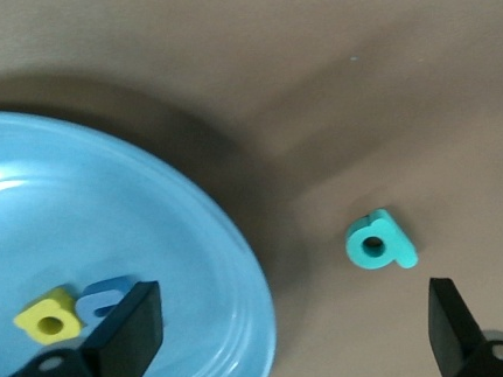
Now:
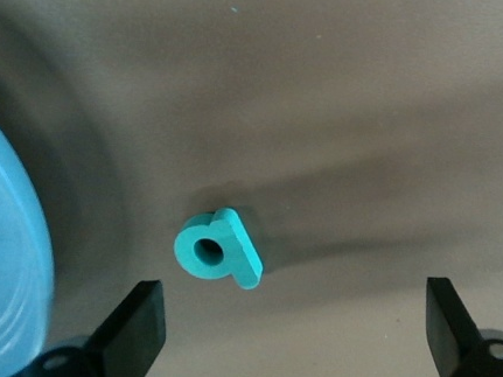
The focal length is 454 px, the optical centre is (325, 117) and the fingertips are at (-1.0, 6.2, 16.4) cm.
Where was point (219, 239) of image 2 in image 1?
[380, 234]
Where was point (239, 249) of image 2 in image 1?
[396, 239]
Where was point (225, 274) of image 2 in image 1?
[390, 261]
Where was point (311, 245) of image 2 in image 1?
[449, 221]
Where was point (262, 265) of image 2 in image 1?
[415, 246]
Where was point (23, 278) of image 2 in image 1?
[237, 306]
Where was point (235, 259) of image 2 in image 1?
[394, 247]
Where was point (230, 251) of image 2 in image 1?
[389, 242]
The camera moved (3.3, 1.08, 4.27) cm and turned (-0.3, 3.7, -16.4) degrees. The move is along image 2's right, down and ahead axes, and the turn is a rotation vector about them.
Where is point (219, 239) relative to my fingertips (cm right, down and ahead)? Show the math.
Match in image 1: (380, 234)
Lens distortion: small
With the camera's turn undone = (380, 234) rotated by (0.3, -3.7, 16.4) degrees = (316, 238)
Shift in x = 316 - 219 = 97 px
Pixels from centre = 316 - 325 = -9 px
Depth = (focal length * move right - pixels from centre * move ahead) / shift = (454 * 3.3 - (-9) * 4.27) / 97 = (1498.2 - (-38.43)) / 97 = 1536.63 / 97 = 15.8 cm
Right of the camera = (x - centre x) * depth / focal length = (219 - 325) * 15.8 / 454 = -3.7 cm
Down from the camera = (y - centre y) * depth / focal length = (239 - 117) * 15.8 / 454 = 4.2 cm
Offset = (right, down, depth) - fingertips = (-3.7, 4.2, 15.8) - (-1.0, 6.2, 16.4) = (-2.7, -2.0, -0.6) cm
Would closing now pinch that exact spot? no
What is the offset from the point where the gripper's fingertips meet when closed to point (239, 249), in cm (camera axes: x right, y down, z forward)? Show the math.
Match in image 1: (396, 239)
Lens distortion: small
With the camera's turn undone = (396, 239) rotated by (0.3, -3.7, 16.4) degrees = (330, 247)
Shift in x = 330 - 239 = 91 px
Pixels from centre = 330 - 325 = 5 px
Depth = (focal length * move right - pixels from centre * move ahead) / shift = (454 * 3.3 - 5 * 4.27) / 91 = (1498.2 - 21.35) / 91 = 1476.85 / 91 = 16.2 cm
Right of the camera = (x - centre x) * depth / focal length = (239 - 325) * 16.2 / 454 = -3.1 cm
Down from the camera = (y - centre y) * depth / focal length = (249 - 117) * 16.2 / 454 = 4.7 cm
Offset = (right, down, depth) - fingertips = (-3.1, 4.7, 16.2) - (-1.0, 6.2, 16.4) = (-2.1, -1.5, -0.2) cm
Would closing now pinch that exact spot? maybe
